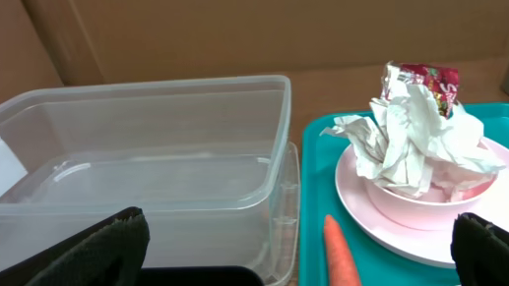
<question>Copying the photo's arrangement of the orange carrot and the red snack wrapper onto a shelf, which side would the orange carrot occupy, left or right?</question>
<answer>left</answer>
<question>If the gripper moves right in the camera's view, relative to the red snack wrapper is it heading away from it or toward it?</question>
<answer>toward it</answer>
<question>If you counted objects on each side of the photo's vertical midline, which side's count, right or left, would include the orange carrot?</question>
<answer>right</answer>
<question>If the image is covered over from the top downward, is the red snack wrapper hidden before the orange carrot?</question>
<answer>yes</answer>
